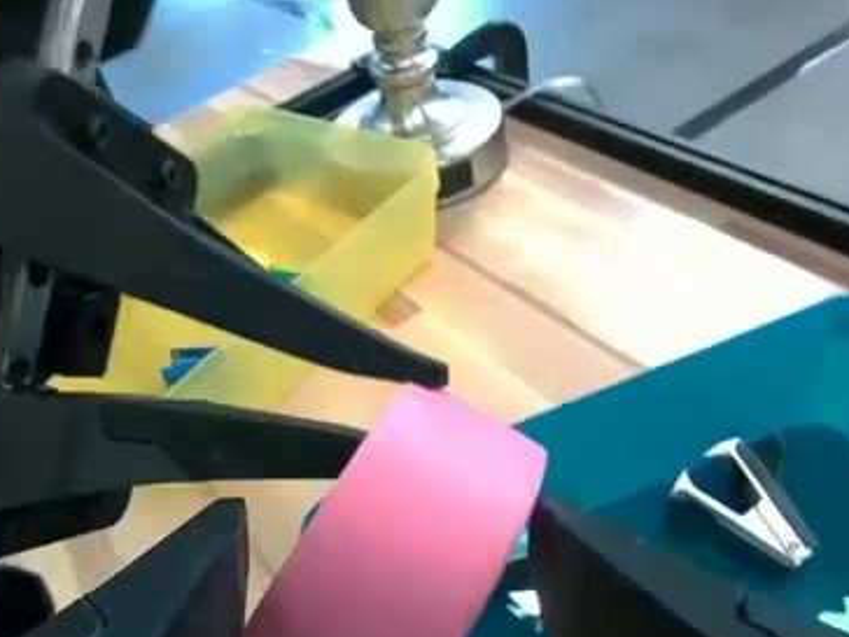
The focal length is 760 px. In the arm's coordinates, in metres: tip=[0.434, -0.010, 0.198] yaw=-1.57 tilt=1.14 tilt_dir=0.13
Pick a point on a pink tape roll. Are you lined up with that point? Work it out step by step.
Pink tape roll: at (397, 563)
Going straight down, the gripper lands at: (406, 538)
Offset right in the picture ≈ -0.001 m
Offset up in the picture ≈ -0.007 m
Picture right, in the arm's axes = (cos(yaw), sin(yaw)) = (cos(-1.57), sin(-1.57)) = (0.001, -1.000)
Picture up, in the arm's axes = (-sin(yaw), cos(yaw)) = (1.000, 0.001)
Move = offset right · picture right + offset up · picture up = -0.001 · (0.001, -1.000) + (-0.007) · (1.000, 0.001) = (-0.007, 0.001) m
New position = tip + move = (0.434, -0.010) + (-0.007, 0.001) = (0.427, -0.009) m
Distance to move = √((-0.007)² + 0.001²) = 0.007 m
Lined up (within 0.02 m)? 0.007 < 0.02, so yes
